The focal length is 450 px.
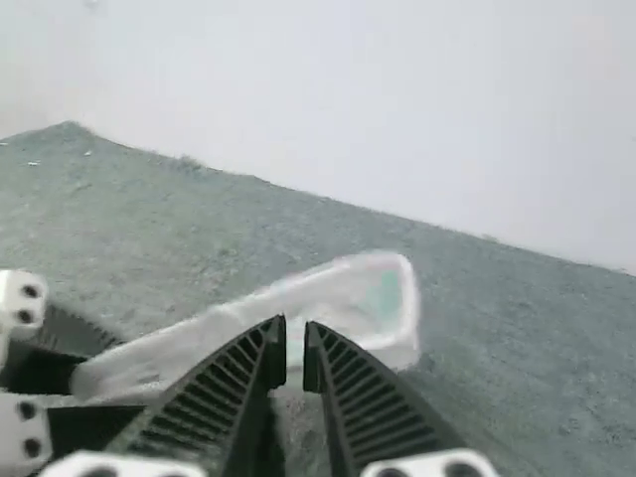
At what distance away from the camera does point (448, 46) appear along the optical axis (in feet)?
1.426

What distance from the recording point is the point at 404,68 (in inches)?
18.29

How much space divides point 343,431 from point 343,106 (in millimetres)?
471

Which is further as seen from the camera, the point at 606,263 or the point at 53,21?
the point at 53,21

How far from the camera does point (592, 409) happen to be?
31.1 cm

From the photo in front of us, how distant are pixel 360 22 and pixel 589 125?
0.245m

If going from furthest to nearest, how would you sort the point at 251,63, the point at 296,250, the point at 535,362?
the point at 251,63 → the point at 296,250 → the point at 535,362

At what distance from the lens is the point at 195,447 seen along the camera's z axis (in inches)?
3.19

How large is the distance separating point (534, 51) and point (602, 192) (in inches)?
5.94

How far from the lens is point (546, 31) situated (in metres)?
0.392

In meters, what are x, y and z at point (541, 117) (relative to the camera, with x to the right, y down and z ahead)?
(0.203, -0.115, 0.427)

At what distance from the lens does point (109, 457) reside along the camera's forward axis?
0.072 m

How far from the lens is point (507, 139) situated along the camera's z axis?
452 millimetres

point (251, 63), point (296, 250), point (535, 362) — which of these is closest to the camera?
point (535, 362)

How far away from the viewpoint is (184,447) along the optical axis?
0.080 metres

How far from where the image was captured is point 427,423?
0.287ft

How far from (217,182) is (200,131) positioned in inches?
5.20

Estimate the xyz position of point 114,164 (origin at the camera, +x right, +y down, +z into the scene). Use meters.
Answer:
(-0.269, -0.094, 0.570)

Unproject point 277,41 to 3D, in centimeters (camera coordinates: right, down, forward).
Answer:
(-5.7, -22.8, 51.9)

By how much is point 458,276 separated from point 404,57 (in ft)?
0.752

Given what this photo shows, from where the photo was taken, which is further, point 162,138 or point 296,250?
point 162,138

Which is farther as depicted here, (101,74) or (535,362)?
(101,74)

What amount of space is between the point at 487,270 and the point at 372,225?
12.6cm
